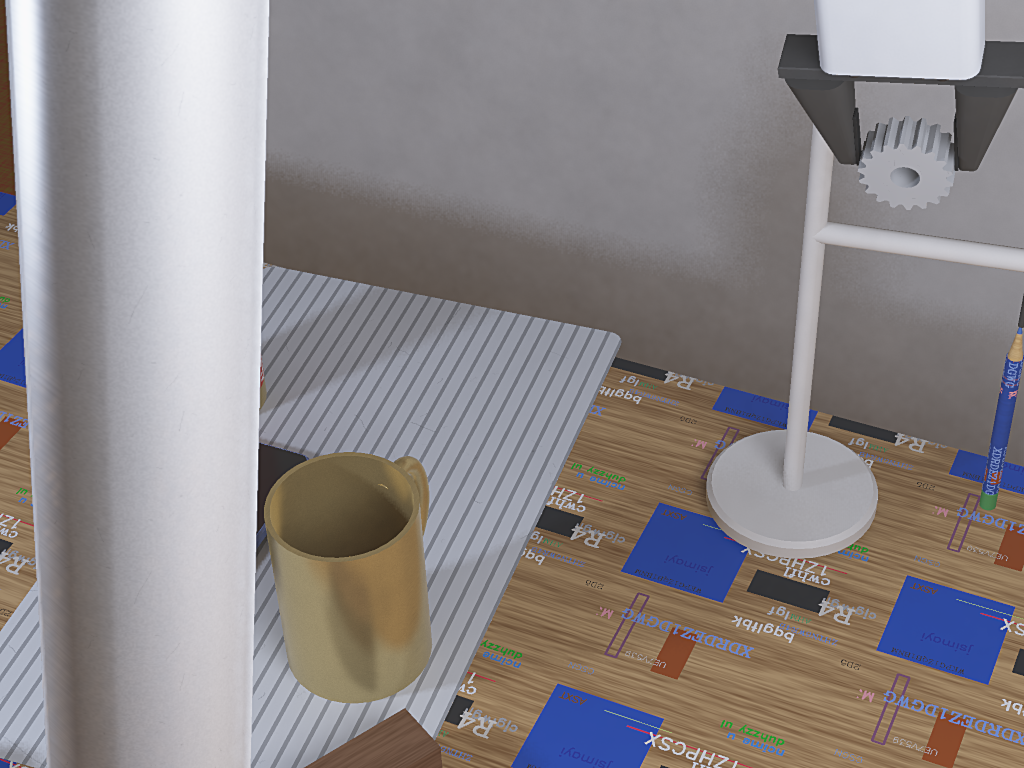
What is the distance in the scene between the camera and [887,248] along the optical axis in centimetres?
100.0

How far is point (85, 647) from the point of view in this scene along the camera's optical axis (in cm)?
48.8

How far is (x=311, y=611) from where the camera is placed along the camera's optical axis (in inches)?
39.37

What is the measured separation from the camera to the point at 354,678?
1.029 meters

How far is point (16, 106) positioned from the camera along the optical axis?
419 mm

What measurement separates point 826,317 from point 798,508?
472mm

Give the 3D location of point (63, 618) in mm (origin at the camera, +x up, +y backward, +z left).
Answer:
(-60, -488, 115)

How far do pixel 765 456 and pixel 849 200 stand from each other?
0.394 meters

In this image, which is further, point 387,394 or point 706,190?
point 706,190

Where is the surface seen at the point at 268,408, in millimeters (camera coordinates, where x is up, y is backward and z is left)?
(-16, -1228, 157)

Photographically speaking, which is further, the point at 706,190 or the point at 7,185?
the point at 7,185

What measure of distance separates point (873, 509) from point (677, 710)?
18.6cm

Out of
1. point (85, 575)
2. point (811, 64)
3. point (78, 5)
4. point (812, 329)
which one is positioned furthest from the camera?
point (812, 329)

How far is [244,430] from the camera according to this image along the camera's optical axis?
18.50 inches

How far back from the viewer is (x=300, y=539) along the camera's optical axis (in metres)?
1.052

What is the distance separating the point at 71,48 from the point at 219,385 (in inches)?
3.61

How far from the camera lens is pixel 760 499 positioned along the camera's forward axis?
1.133 metres

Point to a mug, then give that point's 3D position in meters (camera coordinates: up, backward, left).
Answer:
(357, 600), at (-0.112, -0.990, 0.080)
